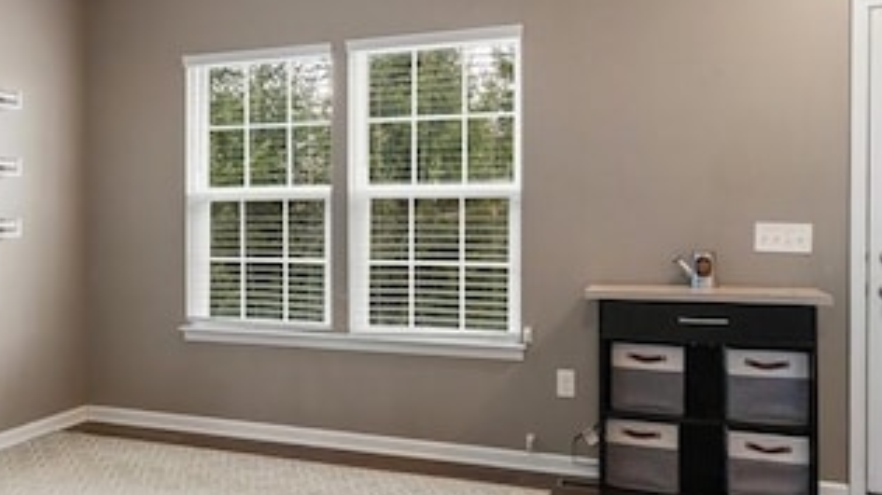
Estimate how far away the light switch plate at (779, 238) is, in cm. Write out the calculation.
Opposite edges: (753, 236), (813, 239)
Actual size ≈ 25.7 cm
Size in the image = √((813 - 753)² + (239 - 236)²) = 60 px
Focal length ≈ 800 px
Distance from the camera = focal length · actual size / size in the image = 800 · 25.7 / 60 = 342.7 cm
